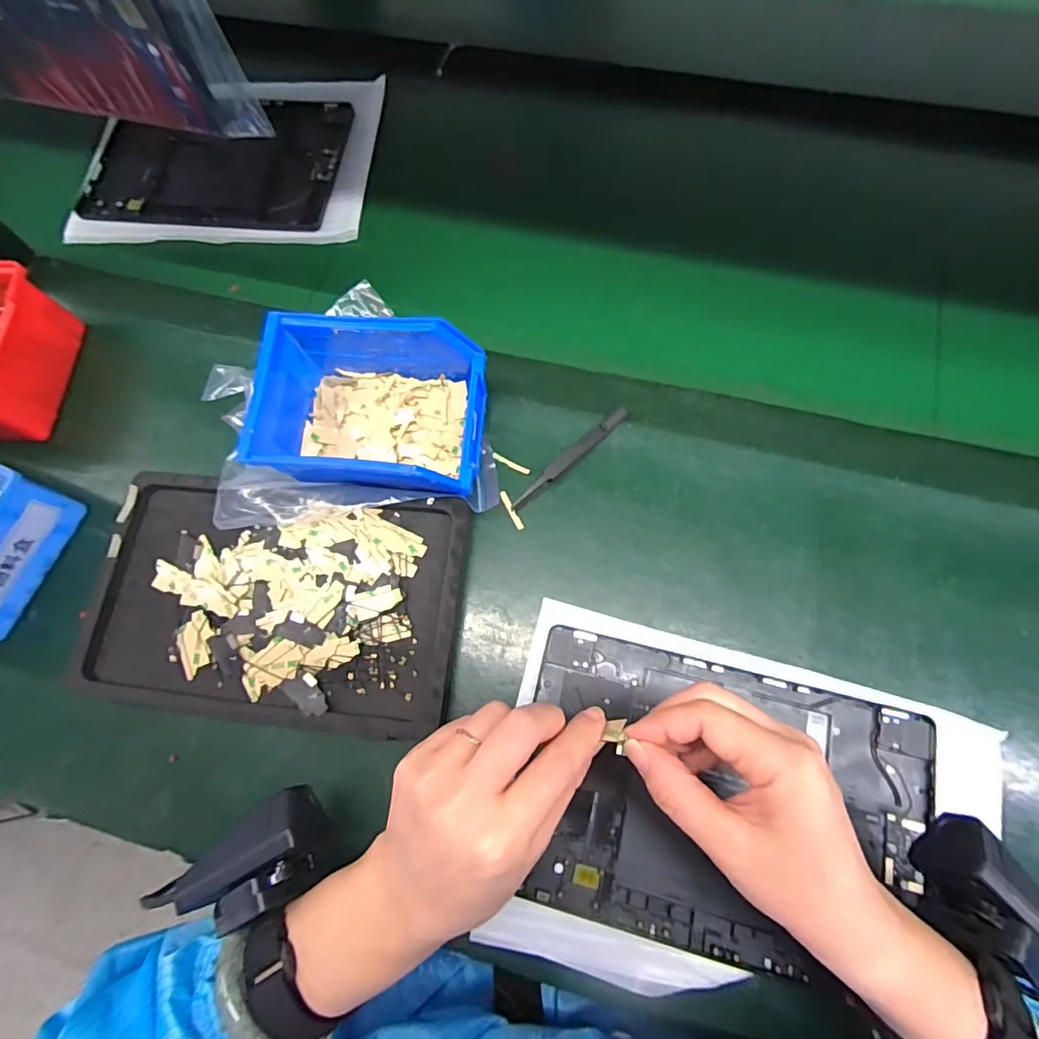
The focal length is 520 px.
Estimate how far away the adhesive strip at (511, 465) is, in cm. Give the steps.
Edge pixels: (492, 455), (530, 474)
Actual size across the line of sight ≈ 3.2 cm
Size in the image = √((530 − 492)² + (474 − 455)²) = 42 px
Depth = focal length × actual size / size in the image = 520 × 3.2 / 42 = 39.6 cm
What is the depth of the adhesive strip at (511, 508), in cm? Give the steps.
Edge pixels: (500, 491), (521, 530)
Actual size across the line of sight ≈ 3.2 cm
Size in the image = √((521 − 500)² + (530 − 491)²) = 44 px
Depth = focal length × actual size / size in the image = 520 × 3.2 / 44 = 37.8 cm
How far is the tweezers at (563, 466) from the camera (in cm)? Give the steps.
Edge pixels: (512, 505), (627, 410)
Actual size across the line of sight ≈ 10.9 cm
Size in the image = √((627 − 512)² + (505 − 410)²) = 149 px
Depth = focal length × actual size / size in the image = 520 × 10.9 / 149 = 38.0 cm
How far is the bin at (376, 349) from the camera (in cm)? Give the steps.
Edge pixels: (244, 415), (486, 413)
Actual size across the line of sight ≈ 16.9 cm
Size in the image = √((486 − 244)² + (415 − 413)²) = 242 px
Depth = focal length × actual size / size in the image = 520 × 16.9 / 242 = 36.3 cm
